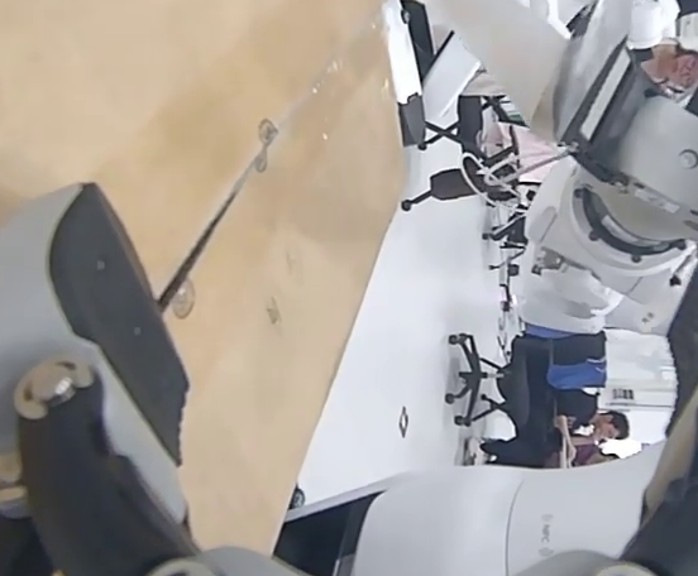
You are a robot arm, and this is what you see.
Question: Calculate the distance from the surface at (436, 430) to the surface at (659, 139).
Answer: 3.836 m.

Question: Calculate the distance from the surface at (18, 57) to the surface at (108, 336).
Answer: 0.064 m.

Question: Calculate the distance from the surface at (358, 569) to the surface at (471, 390).
Answer: 3.648 m.

Question: the depth at the surface at (358, 569)?
Answer: 0.670 m.

Question: At what distance from the camera does the surface at (436, 430) appear?
Answer: 3.921 m.

Question: Would you say the surface at (108, 336) or the surface at (55, 555) is farther from the camera?
Answer: The surface at (108, 336).

Question: Estimate depth: the surface at (471, 390).
Answer: 4.200 m.

Question: How far away from the viewer does the surface at (659, 139) sit?
Answer: 0.230 m.

